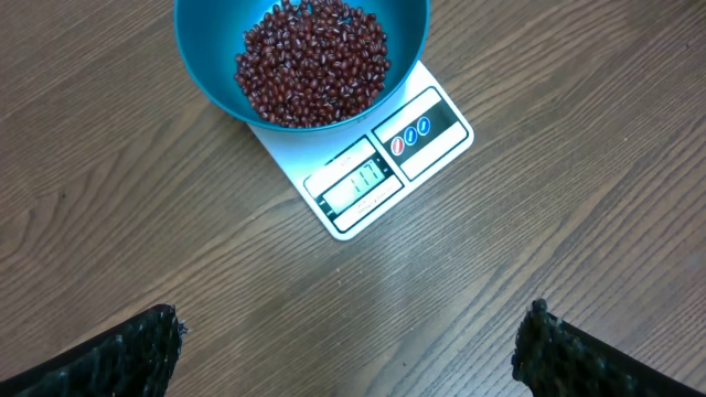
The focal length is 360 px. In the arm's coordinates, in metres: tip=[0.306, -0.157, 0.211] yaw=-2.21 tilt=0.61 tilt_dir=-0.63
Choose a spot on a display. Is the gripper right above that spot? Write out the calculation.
Display: pixel (359, 182)
Where the gripper would land: (354, 277)
Gap right in the image ≈ 0.003 m
Gap up in the image ≈ 0.080 m
Image right, in the arm's axes = (cos(yaw), sin(yaw)) = (cos(-2.21), sin(-2.21)) = (-0.597, -0.803)
Image up, in the arm's axes = (-sin(yaw), cos(yaw)) = (0.803, -0.597)
Move = gap right · image right + gap up · image up = 0.003 · (-0.597, -0.803) + 0.080 · (0.803, -0.597) = (0.062, -0.050) m
Target = tip + move = (0.306, -0.157) + (0.062, -0.050) = (0.368, -0.207) m
Distance to move = √(0.062² + (-0.050)²) = 0.080 m
Lined up (within 0.02 m)? 0.080 ≥ 0.02, so no
